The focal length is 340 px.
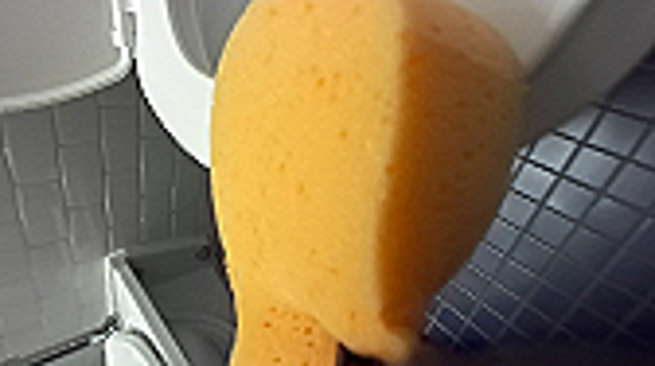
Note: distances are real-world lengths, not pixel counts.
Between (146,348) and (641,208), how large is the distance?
2.806 ft

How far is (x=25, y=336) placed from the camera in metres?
0.821

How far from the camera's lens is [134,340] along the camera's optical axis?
27.77 inches

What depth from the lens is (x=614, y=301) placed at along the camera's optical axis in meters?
0.462

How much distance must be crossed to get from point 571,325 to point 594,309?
0.043 meters

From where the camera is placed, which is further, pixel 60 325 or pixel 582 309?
pixel 60 325

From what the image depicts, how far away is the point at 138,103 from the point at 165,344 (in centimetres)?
51.5

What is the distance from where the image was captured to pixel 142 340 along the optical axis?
0.706 m

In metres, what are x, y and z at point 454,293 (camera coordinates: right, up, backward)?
(0.256, -0.203, -0.639)

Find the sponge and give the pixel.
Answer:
(360,177)

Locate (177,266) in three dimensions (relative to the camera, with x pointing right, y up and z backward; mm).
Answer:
(-413, -237, -998)

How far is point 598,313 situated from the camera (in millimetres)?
478

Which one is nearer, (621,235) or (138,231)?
(621,235)

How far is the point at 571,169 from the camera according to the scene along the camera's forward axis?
1.538 ft

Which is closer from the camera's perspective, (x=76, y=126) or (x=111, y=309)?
(x=76, y=126)

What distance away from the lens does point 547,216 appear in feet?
1.645

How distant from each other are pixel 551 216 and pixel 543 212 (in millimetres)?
11

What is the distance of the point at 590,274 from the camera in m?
0.476
